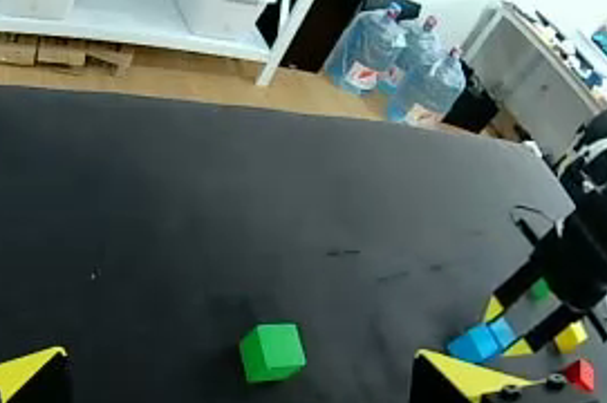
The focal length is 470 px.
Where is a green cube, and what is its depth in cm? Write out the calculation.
Position in the image: (274, 354)
Opposite edges: (243, 357), (301, 347)
Apparent size = √((301 - 243)² + (357 - 347)²) = 59 px
Physical size ≈ 3.8 cm
Distance from the camera = focal length × physical size / apparent size = 470 × 3.8 / 59 = 30.3 cm
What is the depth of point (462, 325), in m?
0.408
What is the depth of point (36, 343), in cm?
25.4
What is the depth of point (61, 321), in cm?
27.1
